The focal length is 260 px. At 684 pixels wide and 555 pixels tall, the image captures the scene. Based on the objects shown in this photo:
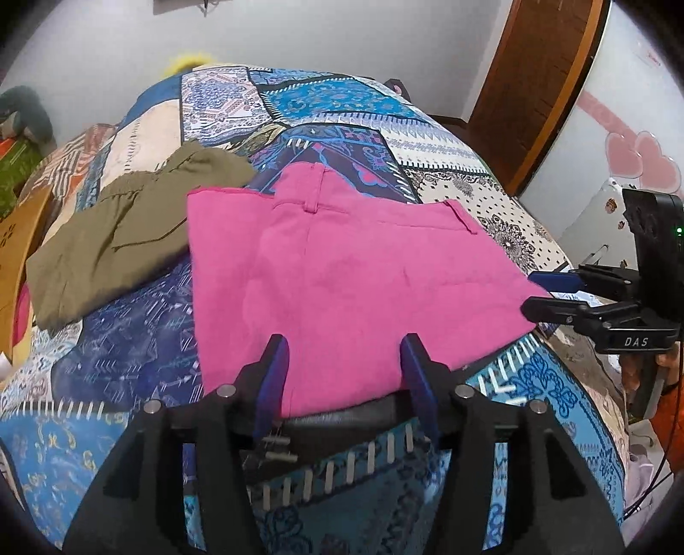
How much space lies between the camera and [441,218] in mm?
232

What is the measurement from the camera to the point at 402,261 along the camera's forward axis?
168 mm

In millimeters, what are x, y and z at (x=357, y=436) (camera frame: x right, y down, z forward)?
(7, 75, 105)

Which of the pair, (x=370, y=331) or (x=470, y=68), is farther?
(x=470, y=68)

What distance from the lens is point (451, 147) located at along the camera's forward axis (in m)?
0.39

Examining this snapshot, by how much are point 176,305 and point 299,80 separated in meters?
0.58

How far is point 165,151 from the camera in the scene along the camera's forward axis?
32.5 centimetres

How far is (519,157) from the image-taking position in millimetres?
1513

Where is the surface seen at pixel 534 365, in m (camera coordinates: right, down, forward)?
(0.123, 0.059, 0.129)

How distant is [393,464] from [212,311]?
4.68 inches

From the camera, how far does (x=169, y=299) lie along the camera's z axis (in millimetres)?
155

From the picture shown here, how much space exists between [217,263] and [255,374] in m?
0.09

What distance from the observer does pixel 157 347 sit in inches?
5.21

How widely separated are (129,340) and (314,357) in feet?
0.51

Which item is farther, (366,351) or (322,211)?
(322,211)

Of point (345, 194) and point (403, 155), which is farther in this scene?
point (403, 155)

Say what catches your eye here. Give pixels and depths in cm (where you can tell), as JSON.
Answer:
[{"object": "patterned bedspread", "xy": [129, 342], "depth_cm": 14.7}, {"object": "olive-green garment", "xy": [129, 231], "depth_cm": 21.1}, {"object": "wooden door", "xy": [535, 85]}, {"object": "pink pants", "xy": [342, 277], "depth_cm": 14.8}]

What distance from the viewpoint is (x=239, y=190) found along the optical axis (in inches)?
7.45
